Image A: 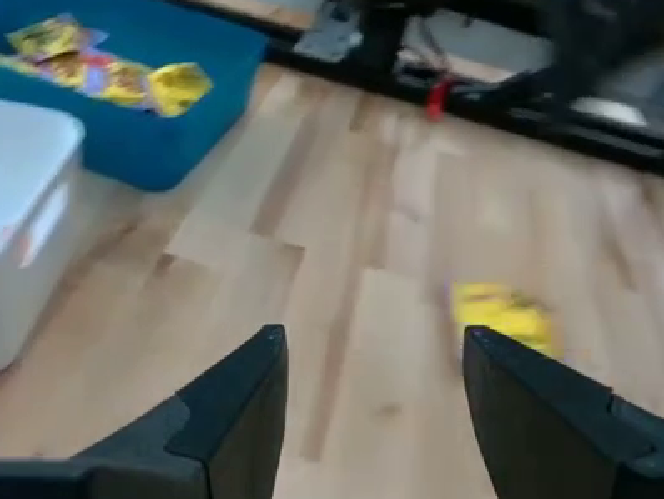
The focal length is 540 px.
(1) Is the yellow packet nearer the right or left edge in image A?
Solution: right
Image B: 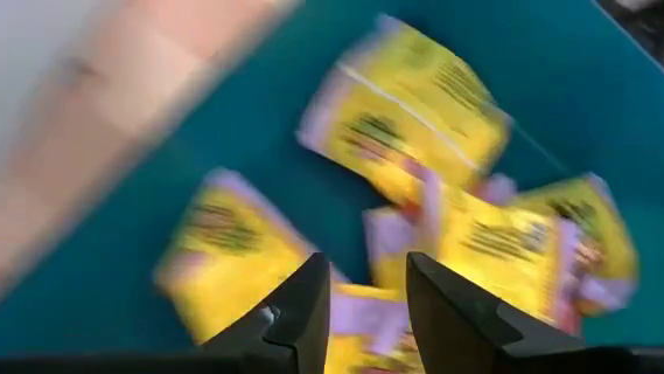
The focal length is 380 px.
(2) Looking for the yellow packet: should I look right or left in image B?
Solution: right
